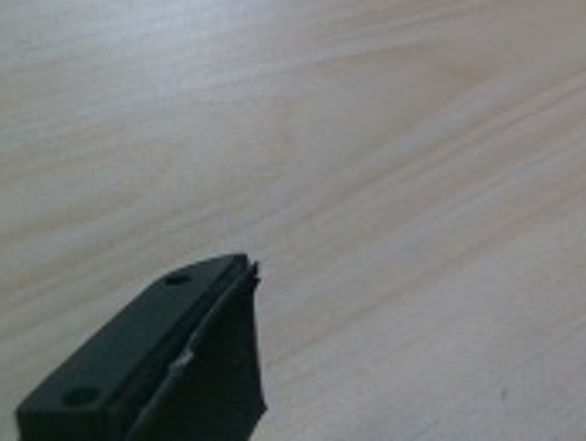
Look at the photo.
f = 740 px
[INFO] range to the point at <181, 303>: 0.085 m
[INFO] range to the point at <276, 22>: 0.217 m
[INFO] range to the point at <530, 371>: 0.148 m
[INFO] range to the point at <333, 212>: 0.174 m
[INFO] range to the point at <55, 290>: 0.161 m
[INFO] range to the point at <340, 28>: 0.217 m
